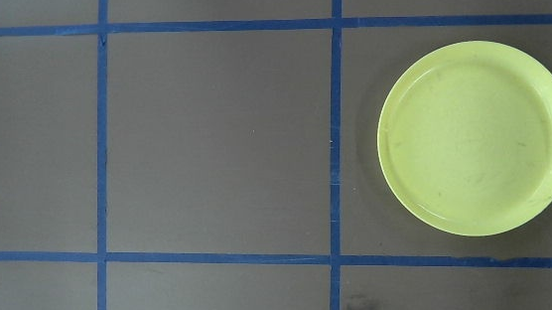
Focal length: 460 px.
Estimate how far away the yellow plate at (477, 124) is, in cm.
43.4
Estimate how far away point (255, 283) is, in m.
0.47
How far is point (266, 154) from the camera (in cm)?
47.0
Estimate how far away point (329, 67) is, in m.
0.46
